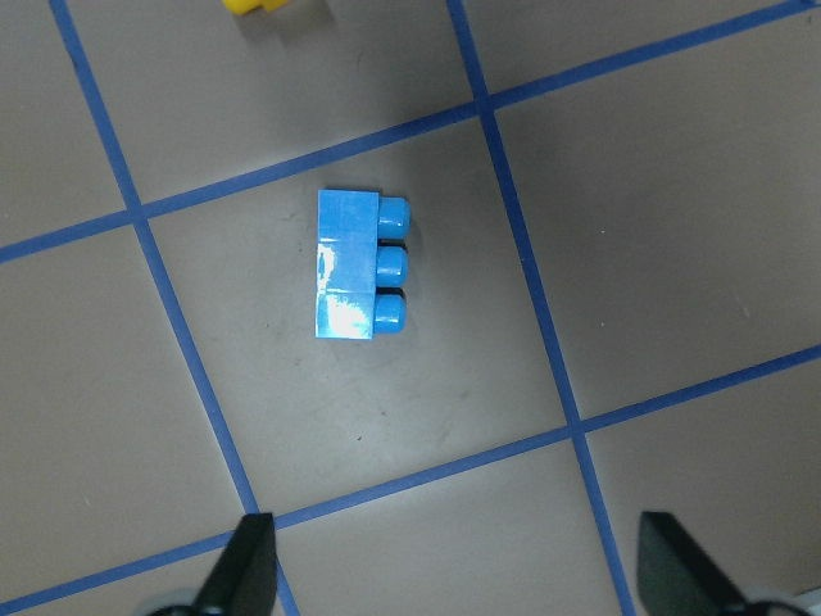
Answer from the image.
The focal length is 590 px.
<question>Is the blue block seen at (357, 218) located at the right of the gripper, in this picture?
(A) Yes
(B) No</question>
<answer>(B) No</answer>
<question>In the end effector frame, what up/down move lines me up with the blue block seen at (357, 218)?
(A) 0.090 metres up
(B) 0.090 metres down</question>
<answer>(A) 0.090 metres up</answer>
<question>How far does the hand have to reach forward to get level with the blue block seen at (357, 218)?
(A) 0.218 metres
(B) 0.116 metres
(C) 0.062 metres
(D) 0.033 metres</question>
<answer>(A) 0.218 metres</answer>
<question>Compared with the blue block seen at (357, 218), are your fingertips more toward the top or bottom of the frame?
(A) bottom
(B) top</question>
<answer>(A) bottom</answer>
